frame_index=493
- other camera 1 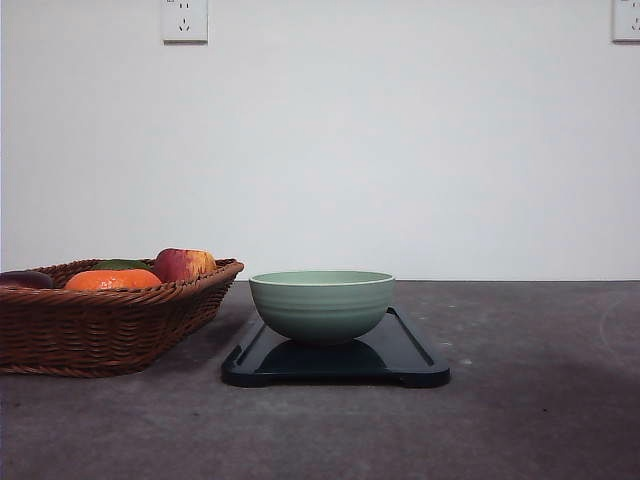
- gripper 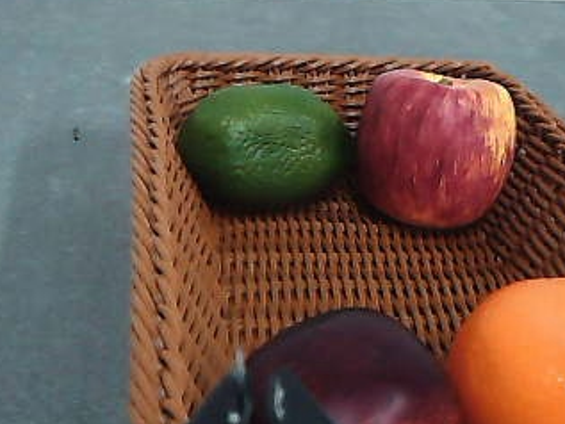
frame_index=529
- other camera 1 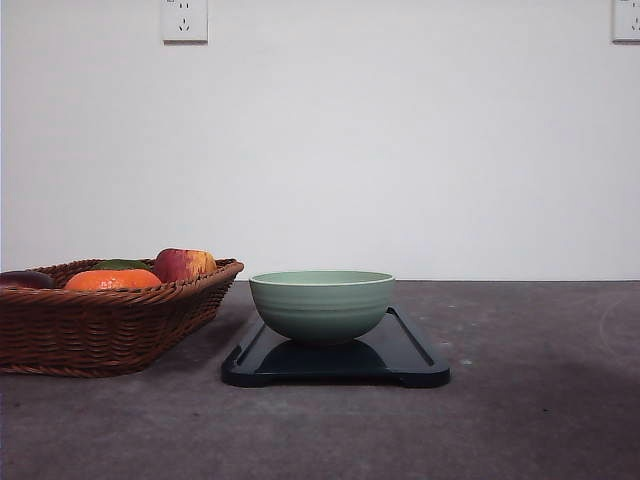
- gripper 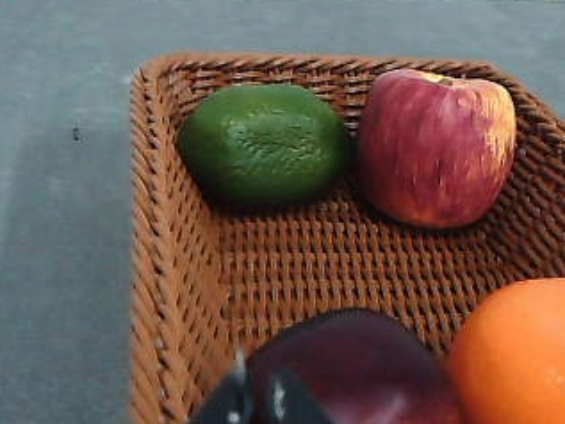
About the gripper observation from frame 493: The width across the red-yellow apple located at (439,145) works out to 6.8 centimeters.
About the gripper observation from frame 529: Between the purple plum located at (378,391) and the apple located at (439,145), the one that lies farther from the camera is the apple.
